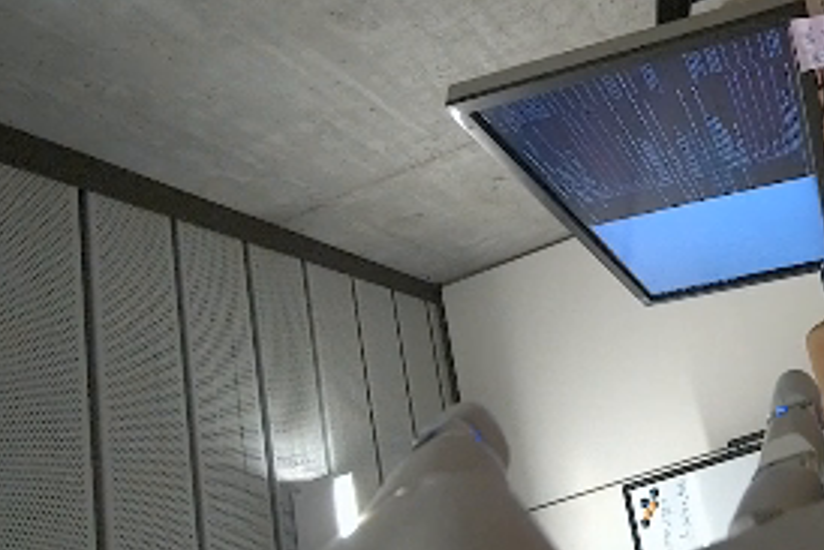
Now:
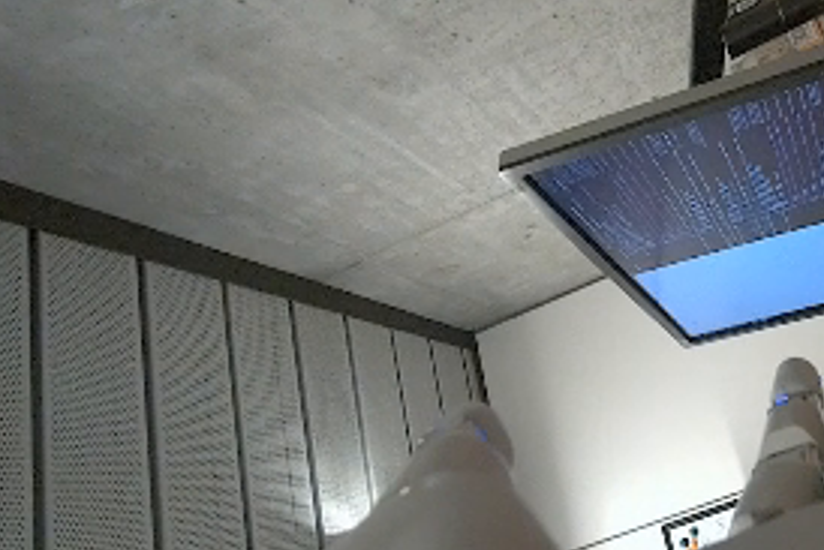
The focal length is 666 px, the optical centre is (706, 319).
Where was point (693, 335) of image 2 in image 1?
[654, 293]
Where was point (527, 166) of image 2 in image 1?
[475, 102]
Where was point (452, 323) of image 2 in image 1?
[417, 275]
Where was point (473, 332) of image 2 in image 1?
[439, 285]
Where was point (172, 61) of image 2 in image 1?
out of view
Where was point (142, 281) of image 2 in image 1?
[84, 213]
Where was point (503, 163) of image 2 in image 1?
[452, 98]
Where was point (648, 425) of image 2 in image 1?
[613, 386]
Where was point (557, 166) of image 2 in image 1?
[507, 104]
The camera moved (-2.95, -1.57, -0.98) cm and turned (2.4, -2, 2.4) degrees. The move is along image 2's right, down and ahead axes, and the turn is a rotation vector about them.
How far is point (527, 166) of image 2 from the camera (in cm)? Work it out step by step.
In image 1: (475, 102)
Lens distortion: small, but non-square pixels can throw off triangulation
Estimated depth ~ 70.6 cm
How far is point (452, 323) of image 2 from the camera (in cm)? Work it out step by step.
In image 1: (417, 275)
Lens distortion: small
With the camera's turn undone = (417, 275) rotated by (-2.4, 2, -2.4) degrees = (444, 315)
Parallax in x = 444 - 452 = -8 px, too small to triangulate
Estimated depth ~ 253.1 cm
